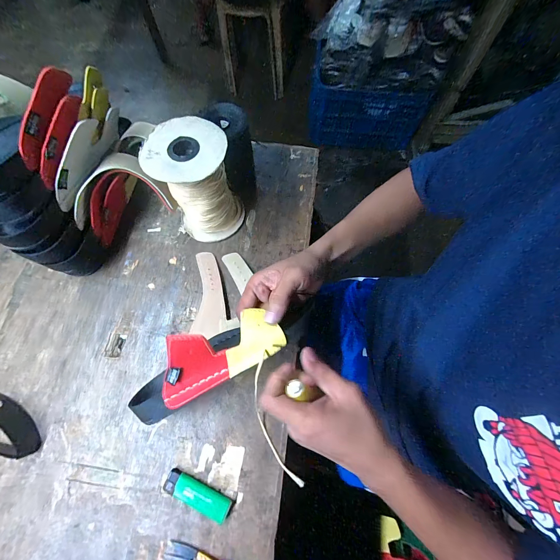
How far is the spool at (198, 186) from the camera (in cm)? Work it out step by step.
Opposite edges: (161, 123), (237, 230)
Actual size ~ 19.0 cm
Apparent size = sqrt((237 - 161)**2 + (230 - 123)**2) = 131 px
Focal length ~ 260 px
Depth = focal length * actual size / apparent size = 260 * 19.0 / 131 = 37.7 cm
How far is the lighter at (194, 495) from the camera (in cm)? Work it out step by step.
Opposite edges: (167, 476), (229, 514)
Actual size ~ 8.6 cm
Apparent size = sqrt((229 - 167)**2 + (514 - 476)**2) = 73 px
Depth = focal length * actual size / apparent size = 260 * 8.6 / 73 = 30.6 cm
